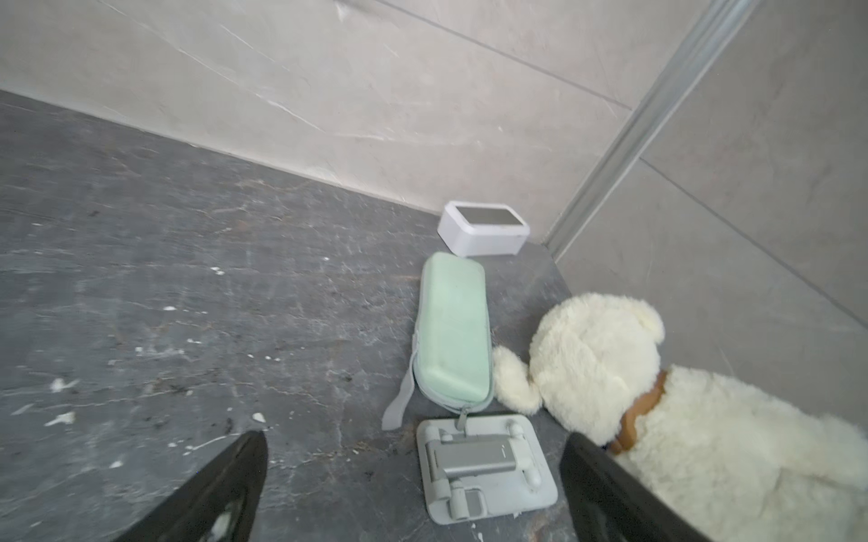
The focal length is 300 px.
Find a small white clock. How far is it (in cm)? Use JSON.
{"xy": [483, 227], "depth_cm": 42.8}
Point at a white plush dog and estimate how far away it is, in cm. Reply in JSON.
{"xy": [624, 376], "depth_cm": 25.0}
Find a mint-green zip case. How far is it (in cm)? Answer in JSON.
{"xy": [453, 332], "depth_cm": 28.9}
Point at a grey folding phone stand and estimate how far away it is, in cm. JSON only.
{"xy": [483, 464], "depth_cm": 22.6}
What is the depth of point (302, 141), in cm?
46.6
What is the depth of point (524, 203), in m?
0.569
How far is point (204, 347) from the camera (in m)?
0.245
